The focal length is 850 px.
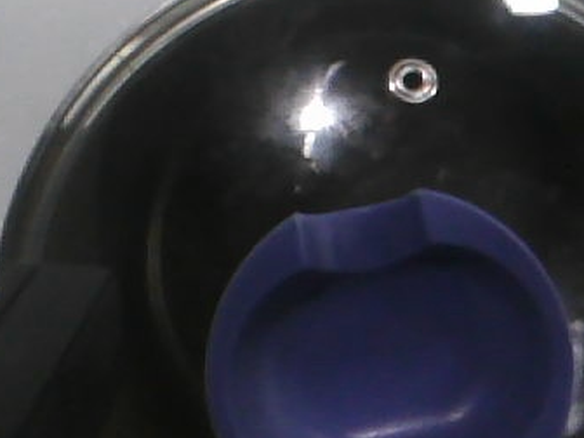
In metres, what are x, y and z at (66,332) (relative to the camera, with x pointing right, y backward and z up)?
(-0.023, -0.095, -0.012)

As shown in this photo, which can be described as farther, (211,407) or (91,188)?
(91,188)

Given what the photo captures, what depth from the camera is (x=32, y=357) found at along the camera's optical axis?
0.300 ft

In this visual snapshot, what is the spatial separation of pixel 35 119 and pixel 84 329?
8.13 inches

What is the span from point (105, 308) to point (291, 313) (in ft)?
0.163

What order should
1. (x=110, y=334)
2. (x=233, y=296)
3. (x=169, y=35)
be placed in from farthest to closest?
1. (x=169, y=35)
2. (x=233, y=296)
3. (x=110, y=334)

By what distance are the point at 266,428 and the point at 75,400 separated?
0.058 m

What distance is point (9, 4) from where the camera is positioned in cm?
28.7

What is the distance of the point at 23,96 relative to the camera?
289 mm

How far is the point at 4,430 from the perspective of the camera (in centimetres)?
8.2

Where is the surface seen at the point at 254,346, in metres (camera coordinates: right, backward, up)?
(-0.006, -0.148, -0.021)

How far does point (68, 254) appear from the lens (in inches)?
8.16

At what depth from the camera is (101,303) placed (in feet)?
0.336

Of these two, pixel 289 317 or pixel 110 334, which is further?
pixel 289 317

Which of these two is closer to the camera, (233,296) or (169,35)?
(233,296)

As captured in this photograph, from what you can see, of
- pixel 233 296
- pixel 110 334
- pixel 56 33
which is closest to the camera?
pixel 110 334

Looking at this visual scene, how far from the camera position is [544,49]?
0.604 ft

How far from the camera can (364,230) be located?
14.7 centimetres

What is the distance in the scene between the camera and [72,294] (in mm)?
101

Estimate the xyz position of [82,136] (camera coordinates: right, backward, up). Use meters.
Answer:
(-0.047, -0.201, 0.019)

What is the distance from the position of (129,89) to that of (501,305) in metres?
0.101
